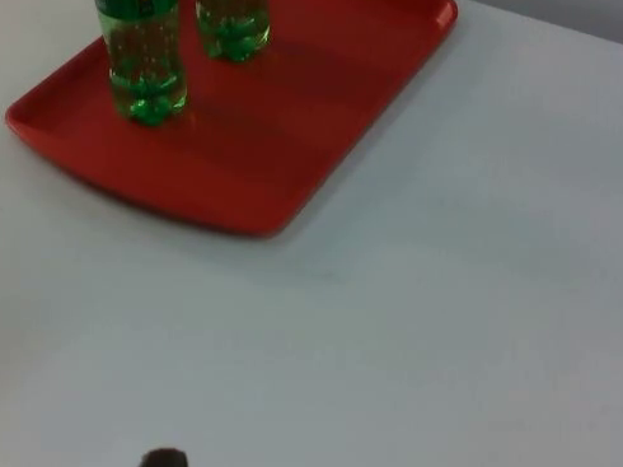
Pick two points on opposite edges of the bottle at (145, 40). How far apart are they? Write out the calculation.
Actual size ≈ 5.3 cm
Edges: (107, 45), (178, 37)
Apparent size = sqrt((178 - 107)^2 + (45 - 37)^2) = 71 px
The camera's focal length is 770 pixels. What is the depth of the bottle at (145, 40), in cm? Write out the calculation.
Depth = focal length * actual size / apparent size = 770 * 5.3 / 71 = 57.5 cm
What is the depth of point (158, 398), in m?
0.46
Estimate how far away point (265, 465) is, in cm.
42.7
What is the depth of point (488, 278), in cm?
51.0
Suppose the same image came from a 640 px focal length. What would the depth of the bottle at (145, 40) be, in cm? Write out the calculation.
Depth = focal length * actual size / apparent size = 640 * 5.3 / 71 = 47.8 cm
